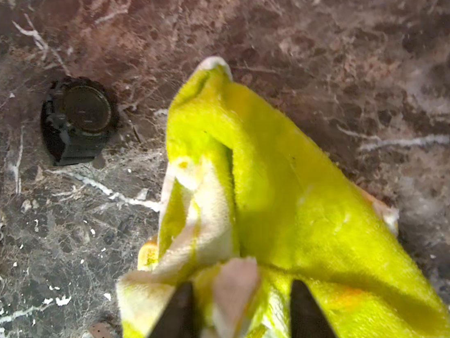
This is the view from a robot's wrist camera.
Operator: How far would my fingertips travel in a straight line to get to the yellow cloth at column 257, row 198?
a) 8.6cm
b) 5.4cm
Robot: b)
